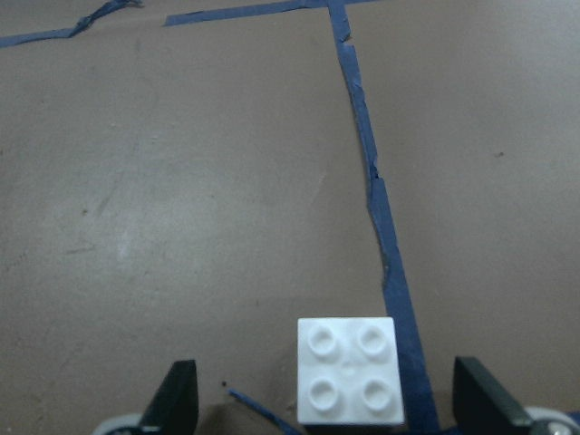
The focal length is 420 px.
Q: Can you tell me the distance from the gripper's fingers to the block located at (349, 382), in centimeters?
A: About 3.3 cm.
